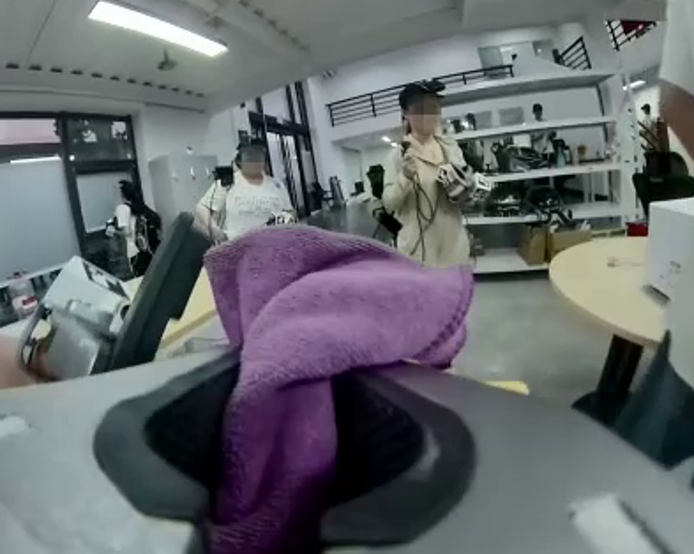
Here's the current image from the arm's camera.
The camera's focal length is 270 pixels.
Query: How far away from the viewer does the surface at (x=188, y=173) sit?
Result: About 2.64 m
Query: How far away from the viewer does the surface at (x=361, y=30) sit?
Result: About 2.33 m
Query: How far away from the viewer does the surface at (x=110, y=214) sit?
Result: About 2.31 m
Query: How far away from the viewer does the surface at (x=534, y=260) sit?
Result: About 2.33 m
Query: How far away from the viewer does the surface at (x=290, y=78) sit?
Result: About 2.77 m
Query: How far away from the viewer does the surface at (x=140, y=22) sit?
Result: About 0.86 m
